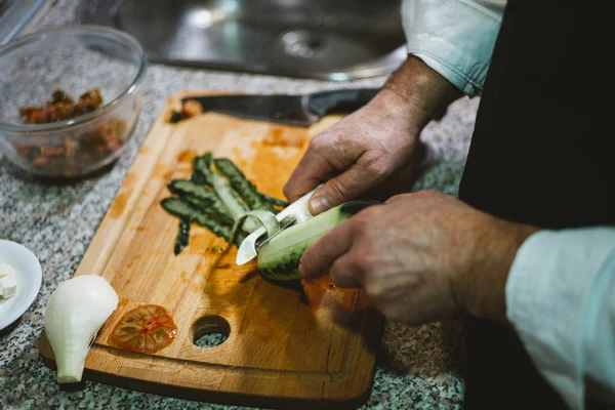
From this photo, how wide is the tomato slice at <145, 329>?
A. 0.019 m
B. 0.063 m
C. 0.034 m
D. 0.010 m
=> B
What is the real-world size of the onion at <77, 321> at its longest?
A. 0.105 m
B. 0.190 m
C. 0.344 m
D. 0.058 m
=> A
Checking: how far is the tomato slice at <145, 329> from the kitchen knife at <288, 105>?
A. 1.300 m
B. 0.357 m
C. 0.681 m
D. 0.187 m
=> B
